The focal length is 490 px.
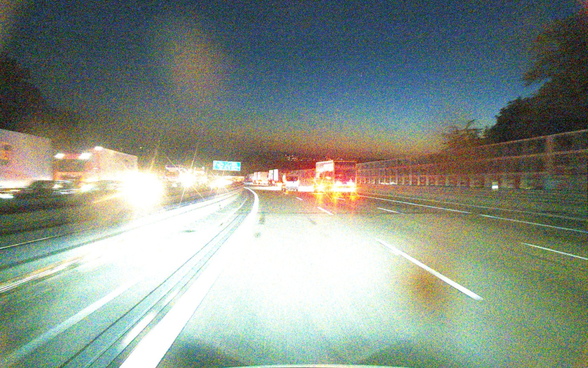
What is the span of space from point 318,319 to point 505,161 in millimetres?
30210

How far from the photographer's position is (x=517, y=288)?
7451 millimetres

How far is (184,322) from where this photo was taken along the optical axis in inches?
220

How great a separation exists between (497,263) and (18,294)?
8293mm

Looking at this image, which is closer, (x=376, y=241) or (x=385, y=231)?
(x=376, y=241)

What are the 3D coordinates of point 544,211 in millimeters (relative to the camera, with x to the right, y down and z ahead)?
(13555, 1575, 27222)

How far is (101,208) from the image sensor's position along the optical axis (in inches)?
280

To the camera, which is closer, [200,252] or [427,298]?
[427,298]

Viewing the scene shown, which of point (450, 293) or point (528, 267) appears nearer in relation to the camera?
point (450, 293)

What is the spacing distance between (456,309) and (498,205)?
1154 inches

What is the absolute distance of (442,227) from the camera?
722 inches

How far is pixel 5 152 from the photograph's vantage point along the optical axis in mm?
25690

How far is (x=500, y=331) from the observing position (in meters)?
5.27

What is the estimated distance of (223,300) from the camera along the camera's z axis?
675 centimetres

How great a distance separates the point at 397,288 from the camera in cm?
753

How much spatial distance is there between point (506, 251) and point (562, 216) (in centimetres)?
1449

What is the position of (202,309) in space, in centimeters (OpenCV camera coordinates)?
(-119, 152, 612)

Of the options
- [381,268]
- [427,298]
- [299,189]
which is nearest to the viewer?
[427,298]

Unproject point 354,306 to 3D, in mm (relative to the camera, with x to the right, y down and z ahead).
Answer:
(715, 1523, 6313)

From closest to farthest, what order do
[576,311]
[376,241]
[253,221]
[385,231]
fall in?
[576,311] < [376,241] < [385,231] < [253,221]

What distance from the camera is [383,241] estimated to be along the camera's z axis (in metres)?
13.7

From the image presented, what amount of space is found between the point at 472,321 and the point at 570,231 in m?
13.1

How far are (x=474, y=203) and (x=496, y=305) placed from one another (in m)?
32.3
